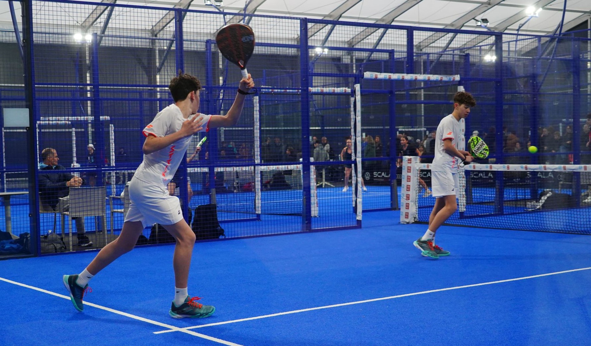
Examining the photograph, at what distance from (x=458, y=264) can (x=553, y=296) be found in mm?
1543

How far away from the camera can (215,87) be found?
8.04 m

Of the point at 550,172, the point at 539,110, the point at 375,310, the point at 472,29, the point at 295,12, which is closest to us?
the point at 375,310

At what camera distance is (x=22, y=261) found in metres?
6.80

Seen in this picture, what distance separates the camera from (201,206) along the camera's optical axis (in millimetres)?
8234

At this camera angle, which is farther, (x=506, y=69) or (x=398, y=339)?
(x=506, y=69)

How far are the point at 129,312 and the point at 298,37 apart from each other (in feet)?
22.7

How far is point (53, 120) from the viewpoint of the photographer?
1187cm

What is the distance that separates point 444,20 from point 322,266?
66.9ft

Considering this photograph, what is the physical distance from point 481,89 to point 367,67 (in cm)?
546

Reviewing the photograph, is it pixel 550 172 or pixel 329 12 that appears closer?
pixel 550 172

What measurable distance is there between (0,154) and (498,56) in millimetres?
10664

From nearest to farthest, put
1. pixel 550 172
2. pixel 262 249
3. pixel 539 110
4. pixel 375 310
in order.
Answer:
pixel 375 310 → pixel 262 249 → pixel 539 110 → pixel 550 172

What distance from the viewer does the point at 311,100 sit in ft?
33.4

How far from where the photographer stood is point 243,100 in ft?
13.9

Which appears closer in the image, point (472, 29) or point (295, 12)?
point (295, 12)

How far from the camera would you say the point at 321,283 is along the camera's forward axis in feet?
17.8

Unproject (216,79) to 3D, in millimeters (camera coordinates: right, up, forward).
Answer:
(-1366, 1621, 9688)

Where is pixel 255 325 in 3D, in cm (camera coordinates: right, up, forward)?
(-29, -112, 410)

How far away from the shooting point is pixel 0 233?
24.1 ft

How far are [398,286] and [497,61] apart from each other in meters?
6.58

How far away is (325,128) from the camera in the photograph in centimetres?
1399

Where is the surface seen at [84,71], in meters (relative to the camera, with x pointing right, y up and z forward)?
(-5.08, 2.45, 13.52)
